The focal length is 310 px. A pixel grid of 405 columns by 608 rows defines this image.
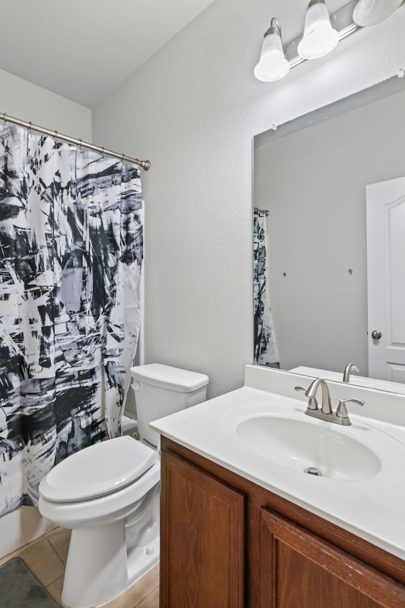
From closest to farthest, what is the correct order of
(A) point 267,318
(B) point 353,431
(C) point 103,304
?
1. (B) point 353,431
2. (A) point 267,318
3. (C) point 103,304

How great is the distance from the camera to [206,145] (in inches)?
59.4

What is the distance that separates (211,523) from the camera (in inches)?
31.9

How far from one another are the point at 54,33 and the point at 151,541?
261 centimetres

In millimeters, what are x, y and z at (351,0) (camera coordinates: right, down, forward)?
(502, -1024, 1041)

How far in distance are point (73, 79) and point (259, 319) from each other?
1958 millimetres

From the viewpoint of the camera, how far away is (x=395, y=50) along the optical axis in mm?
970

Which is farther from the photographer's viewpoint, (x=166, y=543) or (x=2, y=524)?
(x=2, y=524)

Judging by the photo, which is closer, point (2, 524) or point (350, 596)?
point (350, 596)

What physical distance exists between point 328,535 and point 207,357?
3.17 ft

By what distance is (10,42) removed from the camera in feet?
5.52

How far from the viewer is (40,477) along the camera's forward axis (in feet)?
4.93

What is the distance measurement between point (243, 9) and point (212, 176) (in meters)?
0.69

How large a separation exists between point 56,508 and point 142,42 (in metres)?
2.27

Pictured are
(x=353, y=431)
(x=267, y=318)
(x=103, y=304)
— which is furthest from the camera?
(x=103, y=304)

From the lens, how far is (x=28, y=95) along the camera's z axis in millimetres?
1990

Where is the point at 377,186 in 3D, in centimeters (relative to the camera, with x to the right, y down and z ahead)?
(58, -39, 102)

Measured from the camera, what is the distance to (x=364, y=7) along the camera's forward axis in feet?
3.15

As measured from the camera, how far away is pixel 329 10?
1.09m

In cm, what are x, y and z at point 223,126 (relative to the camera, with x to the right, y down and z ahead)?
(10, -82, 144)

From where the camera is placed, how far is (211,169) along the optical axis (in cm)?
150

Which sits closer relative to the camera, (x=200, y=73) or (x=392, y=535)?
(x=392, y=535)

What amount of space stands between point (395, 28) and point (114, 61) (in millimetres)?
1545
